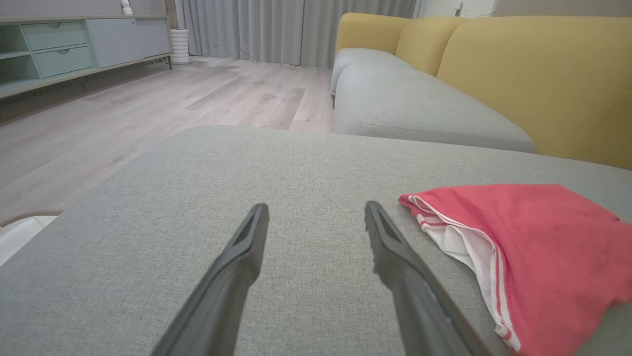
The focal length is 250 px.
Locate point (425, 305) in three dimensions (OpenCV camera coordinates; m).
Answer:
(0.028, 0.032, 0.061)

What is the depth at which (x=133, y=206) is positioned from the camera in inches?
10.86

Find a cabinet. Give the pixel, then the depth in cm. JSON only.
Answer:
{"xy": [65, 50], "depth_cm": 156.0}

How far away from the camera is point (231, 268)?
0.232 feet

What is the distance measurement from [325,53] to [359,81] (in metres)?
2.84

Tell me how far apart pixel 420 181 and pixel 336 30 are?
3.71 metres

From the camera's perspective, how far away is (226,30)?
3539mm

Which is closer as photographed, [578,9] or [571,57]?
[571,57]

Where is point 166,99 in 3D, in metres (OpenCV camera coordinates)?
(-1.100, -0.577, 1.830)

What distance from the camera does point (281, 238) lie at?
0.803ft

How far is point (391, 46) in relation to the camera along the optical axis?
2667 mm

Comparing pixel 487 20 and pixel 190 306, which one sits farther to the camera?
pixel 487 20

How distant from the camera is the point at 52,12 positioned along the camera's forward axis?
1.71 meters

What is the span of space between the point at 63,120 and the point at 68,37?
638 mm

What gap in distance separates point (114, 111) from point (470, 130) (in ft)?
6.33

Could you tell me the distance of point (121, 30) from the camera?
2.00 meters

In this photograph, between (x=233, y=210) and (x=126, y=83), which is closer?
(x=233, y=210)

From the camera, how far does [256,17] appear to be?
3429 mm
